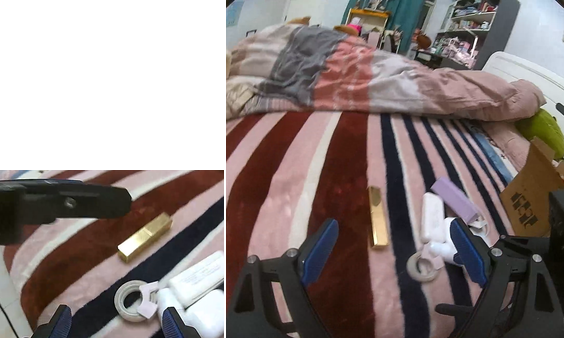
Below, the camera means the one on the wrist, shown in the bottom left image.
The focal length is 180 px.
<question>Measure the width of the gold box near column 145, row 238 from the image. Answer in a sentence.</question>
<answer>A grasp on the gold box near column 145, row 238 requires a jaw opening of about 24 mm.</answer>
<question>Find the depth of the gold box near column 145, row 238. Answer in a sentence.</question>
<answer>The estimated depth of the gold box near column 145, row 238 from the camera is 209 mm.</answer>
